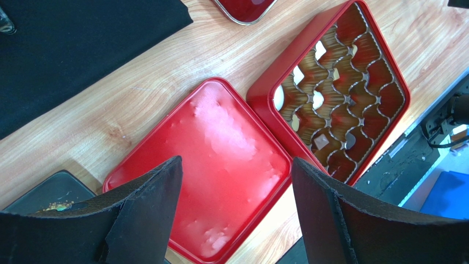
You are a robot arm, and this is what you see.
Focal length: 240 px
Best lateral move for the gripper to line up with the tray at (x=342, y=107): right.
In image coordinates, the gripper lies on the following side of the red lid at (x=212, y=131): right.
